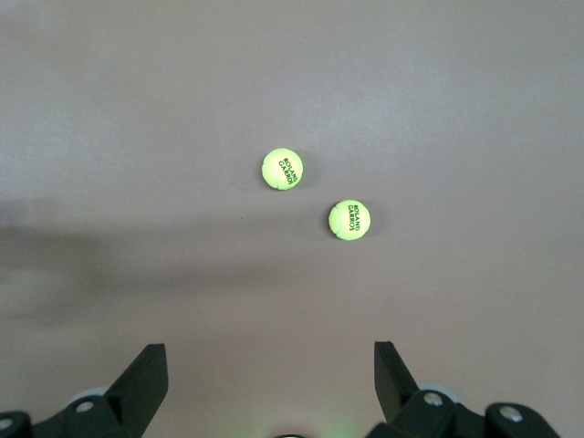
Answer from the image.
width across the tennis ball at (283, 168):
6.6 cm
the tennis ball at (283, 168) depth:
56.9 cm
